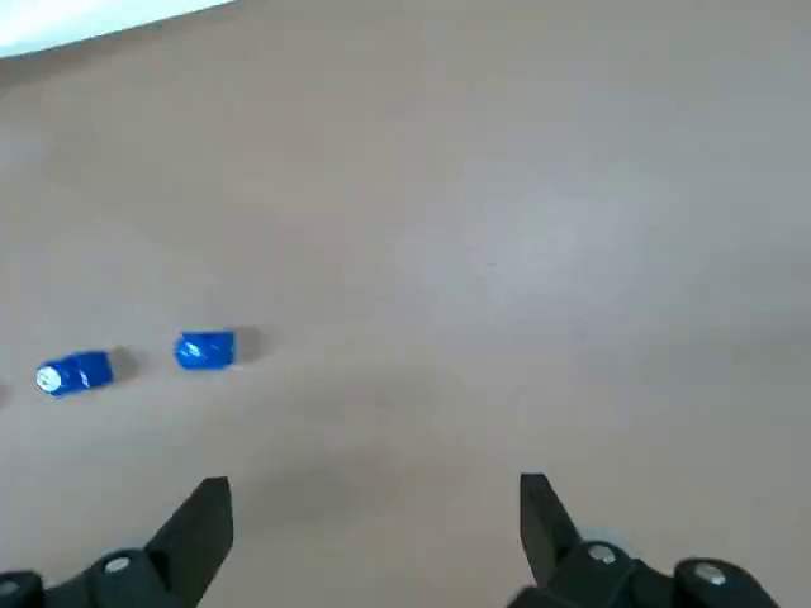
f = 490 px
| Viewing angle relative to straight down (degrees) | 3 |
